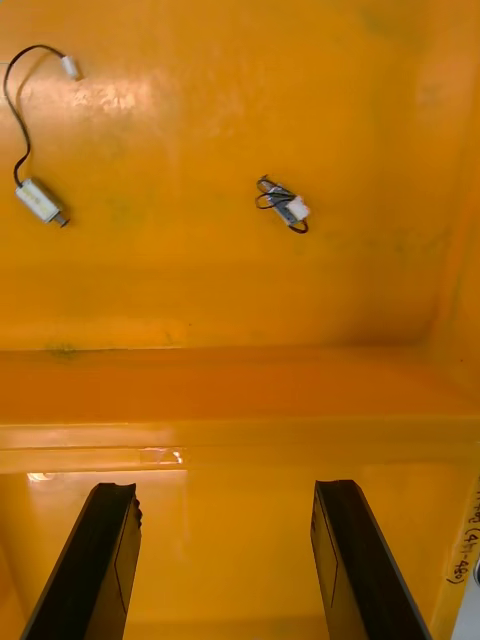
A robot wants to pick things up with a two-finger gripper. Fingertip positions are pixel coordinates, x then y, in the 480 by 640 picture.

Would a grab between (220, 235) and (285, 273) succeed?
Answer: No

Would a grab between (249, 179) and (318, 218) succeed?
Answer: Yes

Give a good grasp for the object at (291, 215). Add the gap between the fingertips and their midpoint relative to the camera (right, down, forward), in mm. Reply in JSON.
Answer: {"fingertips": [[257, 220], [311, 176]], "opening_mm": 35, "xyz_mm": [28, -59, 207]}

